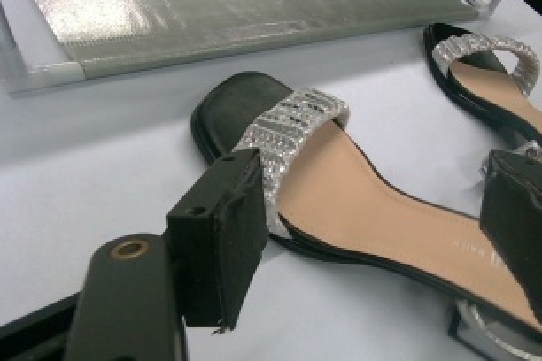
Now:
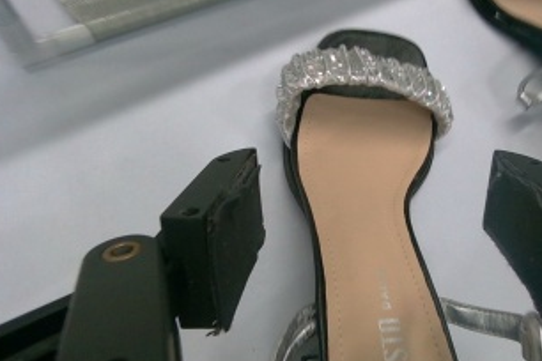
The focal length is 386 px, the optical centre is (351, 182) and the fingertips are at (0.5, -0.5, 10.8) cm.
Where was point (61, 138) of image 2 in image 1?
[32, 160]
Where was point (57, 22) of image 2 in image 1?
[52, 57]
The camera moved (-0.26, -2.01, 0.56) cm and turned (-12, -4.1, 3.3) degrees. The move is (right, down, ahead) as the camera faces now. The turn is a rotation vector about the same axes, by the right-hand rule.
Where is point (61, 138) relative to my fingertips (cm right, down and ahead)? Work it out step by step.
Same point in image 1: (32, 160)
Lens distortion: small
Without the rotation = (32, 160) rotated by (12, 4.1, -3.3) degrees = (65, 98)
Parallax in y = 98 − 138 = -40 px
Pixels from centre = 98 − 182 = -84 px
Depth = (focal length × move down − pixels from centre × move ahead) ÷ parallax = (386 × (-2.01) − (-84) × 0.56) ÷ (-40) = (-775.86 − (-47.04)) ÷ (-40) = -728.82 ÷ (-40) = 18.2 cm
Right of the camera = (x − centre x) × depth ÷ focal length = (61 − 351) × 18.2 ÷ 386 = -13.7 cm
Down from the camera = (y − centre y) × depth ÷ focal length = (138 − 182) × 18.2 ÷ 386 = -2.1 cm
From the fingertips = (right, down, depth) − fingertips = (-13.7, -2.1, 18.2) − (0.5, -0.5, 10.8) = (-14.2, -1.6, 7.4) cm
Between the fingers? no
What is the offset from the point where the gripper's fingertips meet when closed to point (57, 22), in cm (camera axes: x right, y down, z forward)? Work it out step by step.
Same point in image 1: (52, 57)
Lens distortion: small
Without the rotation = (52, 57) rotated by (12, 4.1, -3.3) degrees = (61, -12)
Parallax in y = -12 − 22 = -34 px
Pixels from centre = -12 − 182 = -194 px
Depth = (focal length × move down − pixels from centre × move ahead) ÷ parallax = (386 × (-2.01) − (-194) × 0.56) ÷ (-34) = (-775.86 − (-108.64)) ÷ (-34) = -667.22 ÷ (-34) = 19.6 cm
Right of the camera ≈ -15.1 cm
Down from the camera ≈ -8.3 cm
From the fingertips = (right, down, depth) − fingertips = (-15.1, -8.3, 19.6) − (0.5, -0.5, 10.8) = (-15.6, -7.8, 8.8) cm
Between the fingers? no
